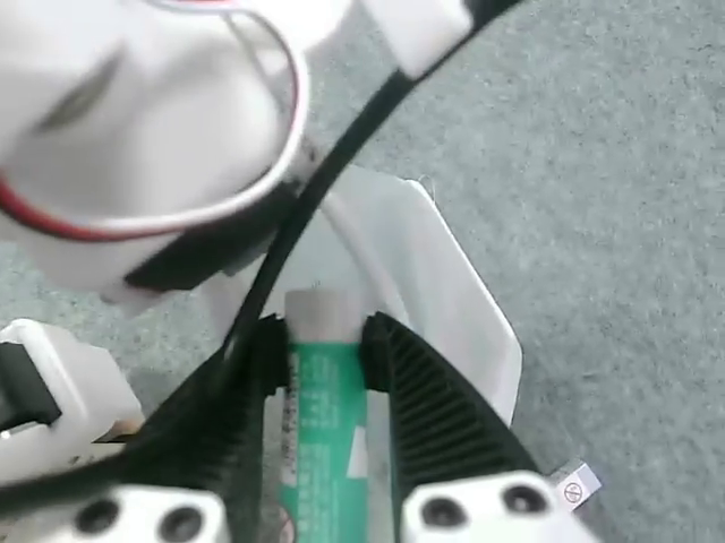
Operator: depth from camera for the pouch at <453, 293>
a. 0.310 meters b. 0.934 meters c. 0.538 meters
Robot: a
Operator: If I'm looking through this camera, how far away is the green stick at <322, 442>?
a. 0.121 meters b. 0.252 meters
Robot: a
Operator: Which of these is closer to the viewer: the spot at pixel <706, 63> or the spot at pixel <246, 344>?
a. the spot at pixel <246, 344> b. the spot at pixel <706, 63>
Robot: a
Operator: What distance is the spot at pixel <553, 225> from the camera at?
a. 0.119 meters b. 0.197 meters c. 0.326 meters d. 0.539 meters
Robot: c
